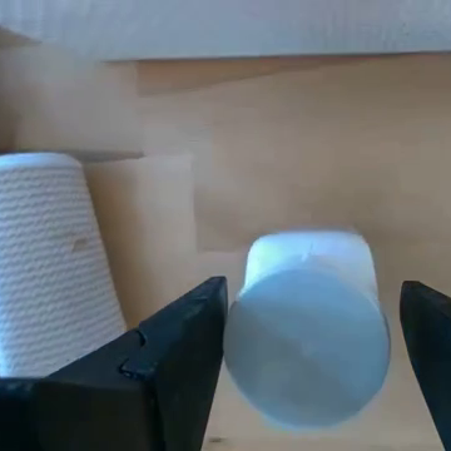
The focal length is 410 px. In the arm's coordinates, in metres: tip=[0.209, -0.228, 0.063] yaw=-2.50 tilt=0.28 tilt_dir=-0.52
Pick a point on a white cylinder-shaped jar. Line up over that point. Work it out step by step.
White cylinder-shaped jar: at (306, 332)
Where the gripper would land: (319, 299)
Gap right in the picture ≈ -0.002 m
Gap up in the picture ≈ -0.003 m
Picture right, in the arm's axes = (cos(yaw), sin(yaw)) = (cos(-2.50), sin(-2.50)) = (-0.801, -0.598)
Picture up, in the arm's axes = (-sin(yaw), cos(yaw)) = (0.598, -0.801)
Move = gap right × picture right + gap up × picture up = -0.002 × (-0.801, -0.598) + (-0.003) × (0.598, -0.801) = (0.000, 0.004) m
New position = tip + move = (0.209, -0.228) + (0.000, 0.004) = (0.209, -0.224) m
Distance to move = √(0.000² + 0.004²) = 0.004 m
Lined up to begin with (within 0.02 m)? 0.004 < 0.02, so yes
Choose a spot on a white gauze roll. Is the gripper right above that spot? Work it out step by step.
White gauze roll: at (36, 256)
Where the gripper would land: (319, 299)
Gap right in the picture ≈ -0.107 m
Gap up in the picture ≈ 0.005 m
Picture right, in the arm's axes = (cos(yaw), sin(yaw)) = (cos(-2.50), sin(-2.50)) = (-0.801, -0.598)
Picture up, in the arm's axes = (-sin(yaw), cos(yaw)) = (0.598, -0.801)
Move = gap right × picture right + gap up × picture up = -0.107 × (-0.801, -0.598) + 0.005 × (0.598, -0.801) = (0.089, 0.060) m
New position = tip + move = (0.209, -0.228) + (0.089, 0.060) = (0.298, -0.168) m
Distance to move = √(0.089² + 0.060²) = 0.107 m
Lined up (within 0.02 m)? 0.107 ≥ 0.02, so no
